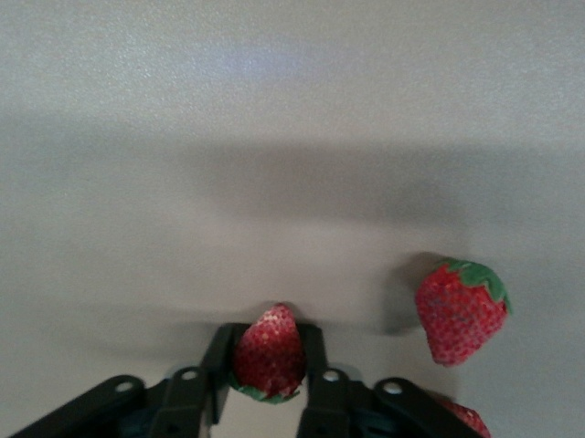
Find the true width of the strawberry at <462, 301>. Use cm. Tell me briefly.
Something like 3.5 centimetres.
